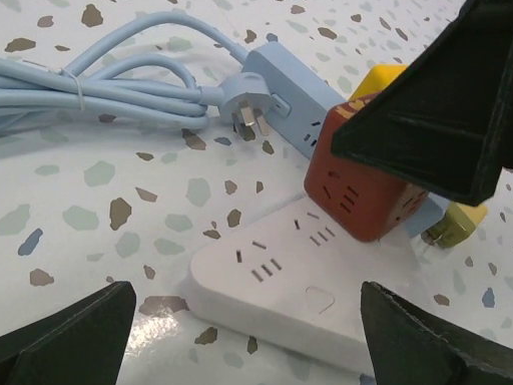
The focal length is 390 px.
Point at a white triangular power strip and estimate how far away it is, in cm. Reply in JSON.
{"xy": [280, 282], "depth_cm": 19.6}
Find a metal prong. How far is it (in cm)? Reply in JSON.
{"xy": [246, 112], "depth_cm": 24.8}
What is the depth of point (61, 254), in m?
0.197
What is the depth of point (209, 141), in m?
0.267
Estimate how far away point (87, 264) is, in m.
0.200
